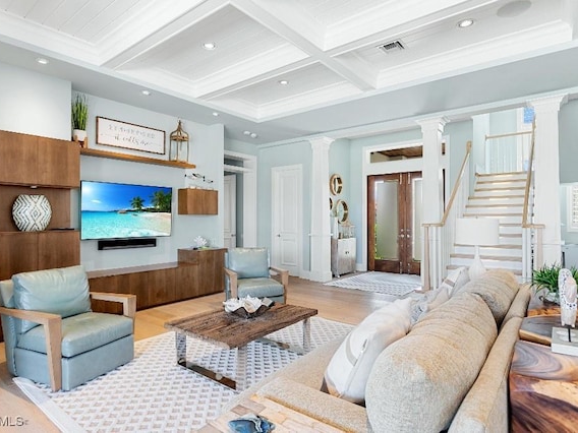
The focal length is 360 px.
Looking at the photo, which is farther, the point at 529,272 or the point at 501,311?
the point at 529,272

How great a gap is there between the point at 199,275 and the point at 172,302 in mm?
572

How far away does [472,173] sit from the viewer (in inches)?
285

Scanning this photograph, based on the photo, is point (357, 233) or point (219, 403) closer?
point (219, 403)

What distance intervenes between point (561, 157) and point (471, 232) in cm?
397

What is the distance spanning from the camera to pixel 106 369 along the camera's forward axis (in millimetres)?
2746

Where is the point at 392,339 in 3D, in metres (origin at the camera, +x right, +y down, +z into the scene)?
(0.39, 0.47, 1.40)

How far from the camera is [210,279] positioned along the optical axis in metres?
5.53

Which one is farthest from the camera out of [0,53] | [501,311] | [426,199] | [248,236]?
[248,236]

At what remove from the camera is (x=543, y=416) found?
3.41 ft

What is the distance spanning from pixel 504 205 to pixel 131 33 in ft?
21.3

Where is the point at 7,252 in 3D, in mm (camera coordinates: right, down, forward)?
(-2764, 354, 3480)

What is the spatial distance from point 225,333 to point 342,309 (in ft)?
8.51

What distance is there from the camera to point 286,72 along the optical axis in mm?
4146

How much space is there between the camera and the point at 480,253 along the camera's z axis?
578 centimetres

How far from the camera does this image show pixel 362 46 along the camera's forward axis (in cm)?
352

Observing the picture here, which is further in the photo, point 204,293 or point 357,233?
point 357,233

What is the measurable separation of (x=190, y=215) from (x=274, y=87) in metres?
2.40

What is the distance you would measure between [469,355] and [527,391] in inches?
6.7

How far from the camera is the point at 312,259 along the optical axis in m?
7.08

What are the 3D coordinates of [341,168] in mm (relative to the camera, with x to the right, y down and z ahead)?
(1165, -1084, 8190)

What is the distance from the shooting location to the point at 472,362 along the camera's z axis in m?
1.12

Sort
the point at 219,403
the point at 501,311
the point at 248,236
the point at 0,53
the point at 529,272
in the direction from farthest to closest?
the point at 248,236 > the point at 529,272 > the point at 0,53 > the point at 219,403 > the point at 501,311
